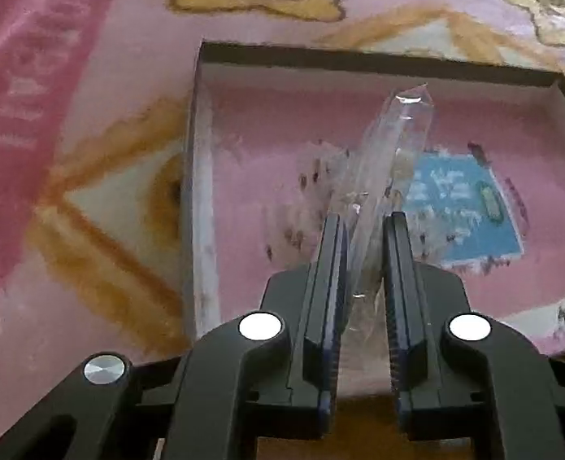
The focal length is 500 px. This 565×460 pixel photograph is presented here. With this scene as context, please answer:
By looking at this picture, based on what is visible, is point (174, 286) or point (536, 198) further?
point (536, 198)

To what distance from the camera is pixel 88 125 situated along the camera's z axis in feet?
1.00

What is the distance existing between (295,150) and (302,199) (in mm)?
72

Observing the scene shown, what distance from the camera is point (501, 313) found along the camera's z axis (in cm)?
27.0

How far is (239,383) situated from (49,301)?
0.658 feet

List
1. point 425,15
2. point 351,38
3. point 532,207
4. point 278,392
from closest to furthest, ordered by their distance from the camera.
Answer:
point 278,392
point 532,207
point 351,38
point 425,15

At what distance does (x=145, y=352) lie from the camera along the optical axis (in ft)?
0.77

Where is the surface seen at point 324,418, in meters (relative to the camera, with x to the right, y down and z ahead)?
(0.006, 0.030, 0.076)

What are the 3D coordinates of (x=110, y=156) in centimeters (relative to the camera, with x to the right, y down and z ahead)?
(-10.7, -4.0, 29.5)

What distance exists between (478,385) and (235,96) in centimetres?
29.1

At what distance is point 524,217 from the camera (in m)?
0.31

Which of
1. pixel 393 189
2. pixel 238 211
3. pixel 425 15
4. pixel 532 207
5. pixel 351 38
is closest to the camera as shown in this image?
pixel 393 189

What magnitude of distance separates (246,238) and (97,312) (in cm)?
9.1

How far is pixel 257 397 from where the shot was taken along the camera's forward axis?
0.08 metres

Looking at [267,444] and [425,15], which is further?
[425,15]

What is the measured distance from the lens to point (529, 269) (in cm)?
28.8

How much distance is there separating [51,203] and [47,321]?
0.07 metres

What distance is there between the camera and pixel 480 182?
0.32m

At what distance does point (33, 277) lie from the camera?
245 millimetres

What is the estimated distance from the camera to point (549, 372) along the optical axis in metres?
0.07

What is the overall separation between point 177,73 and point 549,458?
0.34 metres

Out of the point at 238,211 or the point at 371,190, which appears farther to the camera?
the point at 238,211

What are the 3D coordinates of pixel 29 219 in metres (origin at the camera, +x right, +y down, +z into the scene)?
(-0.145, 0.001, 0.264)
